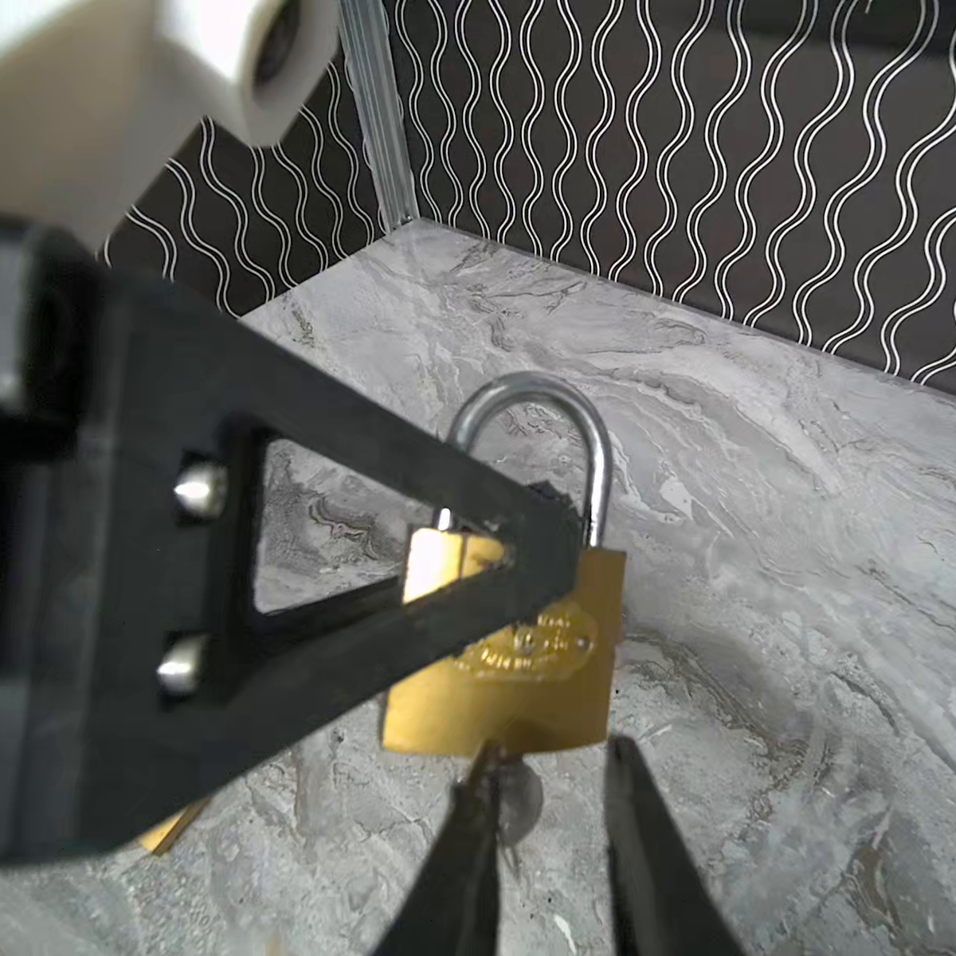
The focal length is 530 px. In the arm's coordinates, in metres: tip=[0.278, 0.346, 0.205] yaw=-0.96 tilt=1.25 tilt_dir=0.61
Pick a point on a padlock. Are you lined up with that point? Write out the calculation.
Padlock: pixel (520, 661)
Going straight down, the gripper lands at: (551, 927)
Gap right in the picture ≈ -0.005 m
Gap up in the picture ≈ 0.018 m
Picture right, in the arm's axes = (cos(yaw), sin(yaw)) = (cos(-0.96), sin(-0.96)) = (0.574, -0.819)
Picture up, in the arm's axes = (-sin(yaw), cos(yaw)) = (0.819, 0.574)
Move = gap right × picture right + gap up × picture up = -0.005 × (0.574, -0.819) + 0.018 × (0.819, 0.574) = (0.012, 0.014) m
Goal = tip + move = (0.278, 0.346) + (0.012, 0.014) = (0.290, 0.360) m
Length of the move = √(0.012² + 0.014²) = 0.018 m
Lined up (within 0.02 m)? 0.018 < 0.02, so yes
